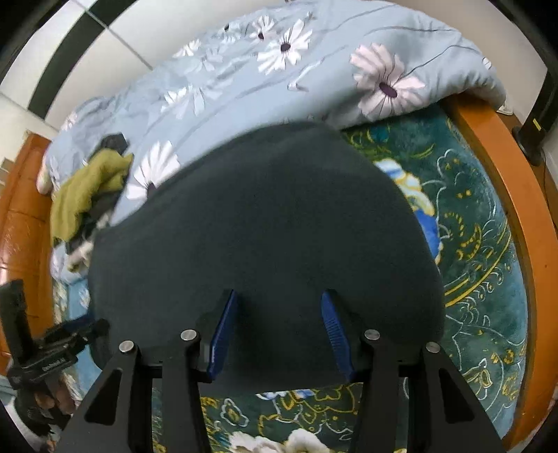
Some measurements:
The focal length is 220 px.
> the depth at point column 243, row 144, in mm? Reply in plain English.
About 178 millimeters from the camera.
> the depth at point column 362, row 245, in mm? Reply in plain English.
About 121 millimeters from the camera.
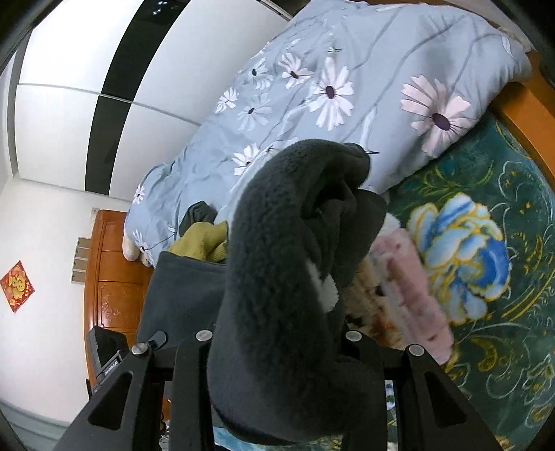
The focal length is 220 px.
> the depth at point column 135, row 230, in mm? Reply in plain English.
About 1140 millimeters from the camera.
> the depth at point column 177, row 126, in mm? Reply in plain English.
About 1429 millimeters from the camera.
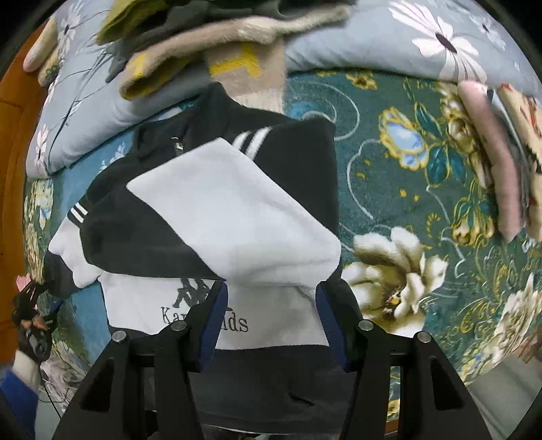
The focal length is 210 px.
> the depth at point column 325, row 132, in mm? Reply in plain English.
About 187 millimeters from the camera.
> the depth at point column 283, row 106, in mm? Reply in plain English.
About 218 millimeters from the camera.
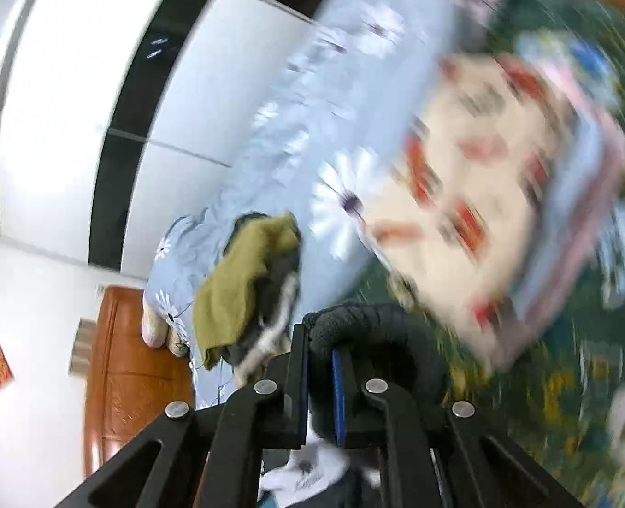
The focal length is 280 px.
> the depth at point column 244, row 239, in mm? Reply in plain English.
About 643 millimeters from the camera.
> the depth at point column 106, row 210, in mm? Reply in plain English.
About 1554 millimeters from the camera.
